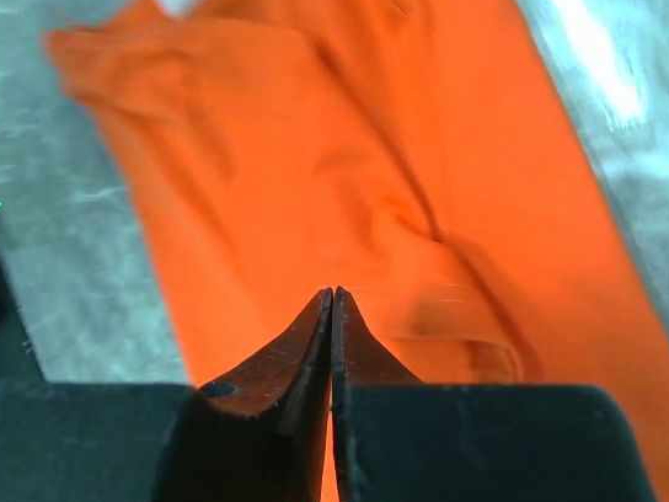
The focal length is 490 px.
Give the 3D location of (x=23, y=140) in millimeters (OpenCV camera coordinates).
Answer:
(-220, -78, 346)

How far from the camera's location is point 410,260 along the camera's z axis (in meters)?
0.181

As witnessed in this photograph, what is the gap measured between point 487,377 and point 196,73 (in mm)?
184

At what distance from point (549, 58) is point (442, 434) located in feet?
0.548

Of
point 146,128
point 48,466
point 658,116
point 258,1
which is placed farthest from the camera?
point 146,128

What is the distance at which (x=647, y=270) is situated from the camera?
0.157 meters

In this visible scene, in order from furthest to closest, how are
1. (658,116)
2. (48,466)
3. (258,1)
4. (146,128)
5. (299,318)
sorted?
(146,128) > (258,1) > (658,116) > (299,318) > (48,466)

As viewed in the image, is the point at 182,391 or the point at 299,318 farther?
the point at 299,318

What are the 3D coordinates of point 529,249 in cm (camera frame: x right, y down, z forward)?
(6.9, -0.1, 16.8)

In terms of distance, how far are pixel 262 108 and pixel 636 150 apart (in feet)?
0.478

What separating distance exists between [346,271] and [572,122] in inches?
3.87

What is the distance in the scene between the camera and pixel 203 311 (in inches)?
10.35

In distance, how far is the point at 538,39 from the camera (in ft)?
0.538

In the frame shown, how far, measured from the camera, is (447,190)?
7.03 inches

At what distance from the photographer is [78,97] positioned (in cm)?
26.4

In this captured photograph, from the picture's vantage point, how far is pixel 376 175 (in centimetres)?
18.6

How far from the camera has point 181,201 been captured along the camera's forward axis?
243 mm

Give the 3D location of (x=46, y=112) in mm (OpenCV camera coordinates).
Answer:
(-193, -93, 326)

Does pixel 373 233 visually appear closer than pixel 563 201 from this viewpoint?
No

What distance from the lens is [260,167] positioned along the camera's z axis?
0.730 ft

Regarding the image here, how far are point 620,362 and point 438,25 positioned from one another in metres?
0.133

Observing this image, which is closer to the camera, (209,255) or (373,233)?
(373,233)

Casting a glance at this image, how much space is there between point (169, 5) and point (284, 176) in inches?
4.36
